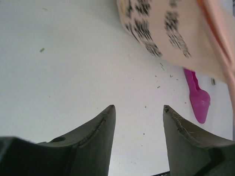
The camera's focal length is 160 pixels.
Align with the magenta scoop at pixel 198,98: left or right?
right
how far do I still have to push forward to be even with the magenta scoop at pixel 198,98
7.6 inches
